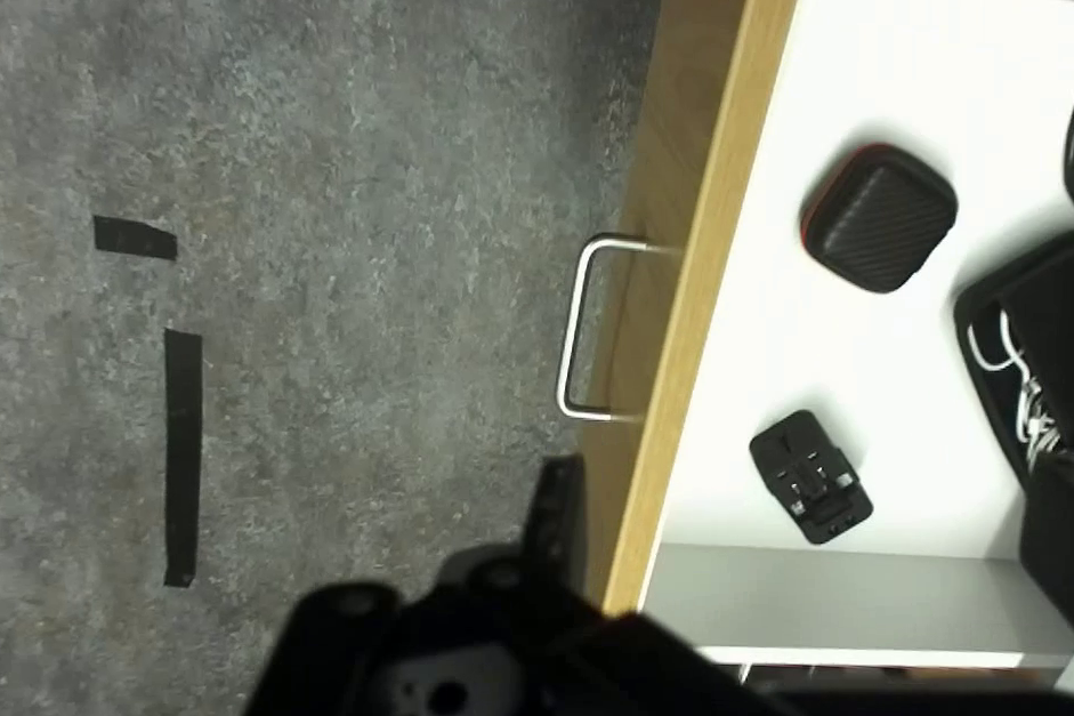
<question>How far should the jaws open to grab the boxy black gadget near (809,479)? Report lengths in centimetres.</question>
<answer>5.0</answer>
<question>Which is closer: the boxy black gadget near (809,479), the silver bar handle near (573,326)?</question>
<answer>silver bar handle</answer>
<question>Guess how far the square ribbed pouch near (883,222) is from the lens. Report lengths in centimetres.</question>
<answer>44.5</answer>
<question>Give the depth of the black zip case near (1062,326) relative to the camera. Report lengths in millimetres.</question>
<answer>485</answer>
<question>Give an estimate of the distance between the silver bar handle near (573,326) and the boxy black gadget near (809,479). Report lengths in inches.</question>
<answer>7.3</answer>
